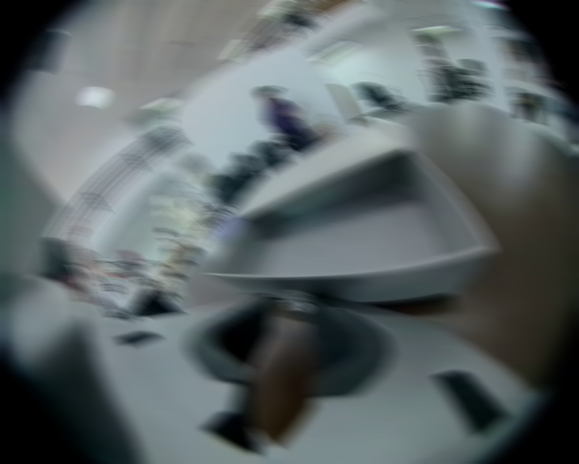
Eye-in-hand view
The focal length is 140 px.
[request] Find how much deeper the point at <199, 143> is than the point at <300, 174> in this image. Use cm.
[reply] 309.1
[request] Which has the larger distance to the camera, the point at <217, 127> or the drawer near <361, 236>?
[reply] point at <217, 127>
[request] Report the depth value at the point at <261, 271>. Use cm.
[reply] 19.2
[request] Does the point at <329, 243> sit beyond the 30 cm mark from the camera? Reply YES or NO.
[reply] NO
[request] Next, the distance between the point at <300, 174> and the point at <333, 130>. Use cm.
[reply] 249.7
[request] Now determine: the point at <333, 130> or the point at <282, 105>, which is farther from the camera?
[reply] point at <333, 130>
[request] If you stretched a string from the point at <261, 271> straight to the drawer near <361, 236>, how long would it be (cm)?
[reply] 14.1
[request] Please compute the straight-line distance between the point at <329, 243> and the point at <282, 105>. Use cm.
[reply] 201.4
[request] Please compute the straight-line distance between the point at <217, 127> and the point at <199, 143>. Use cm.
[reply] 102.8
